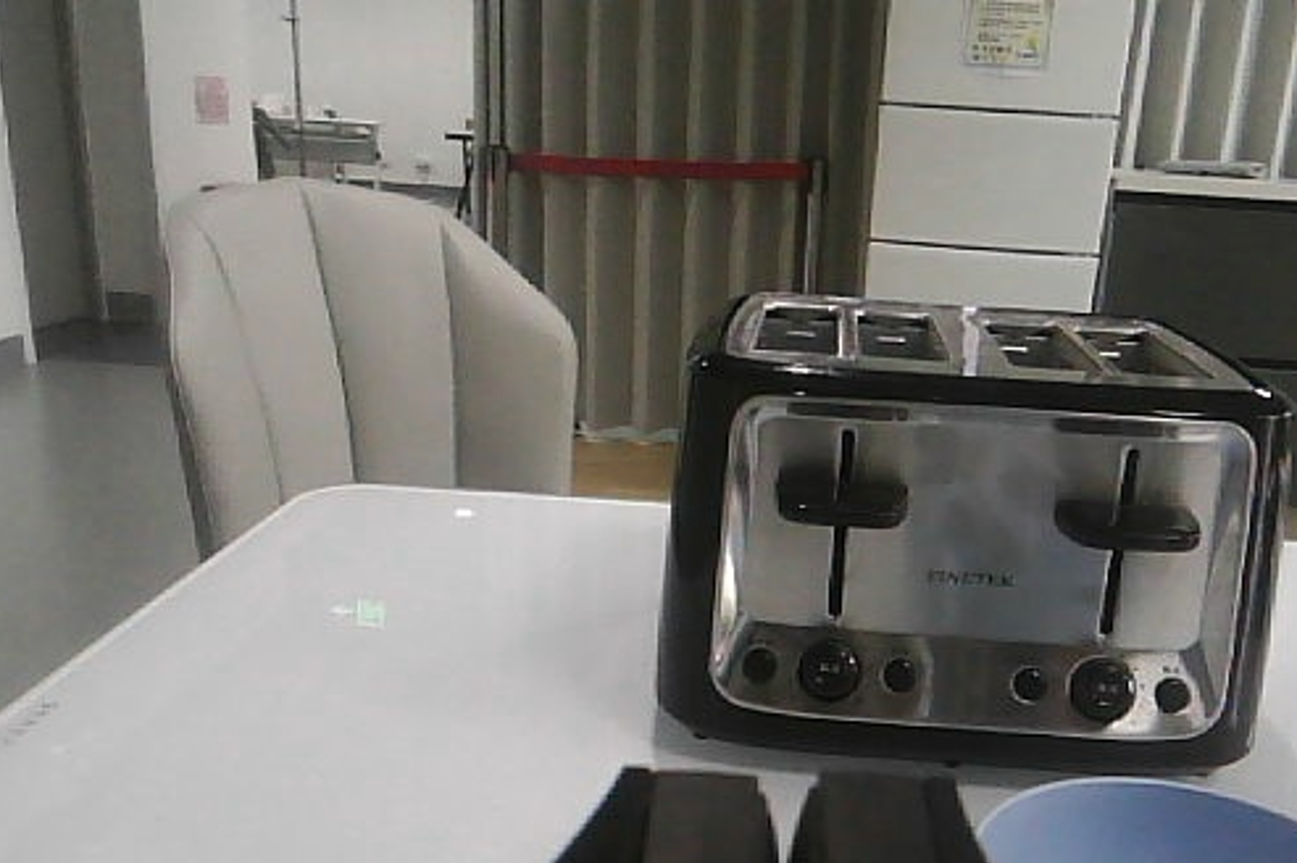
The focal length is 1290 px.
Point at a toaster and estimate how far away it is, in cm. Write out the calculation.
Location: (977, 532)
Opposite edges: (671, 511), (1274, 557)
Size in the image = sqrt((1274 - 671)**2 + (557 - 511)**2) = 605 px
Real size ~ 25.0 cm
Distance from the camera = focal length * real size / size in the image = 1290 * 25.0 / 605 = 53.3 cm
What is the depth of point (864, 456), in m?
0.523
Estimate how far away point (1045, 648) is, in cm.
54.9
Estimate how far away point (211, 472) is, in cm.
146.0
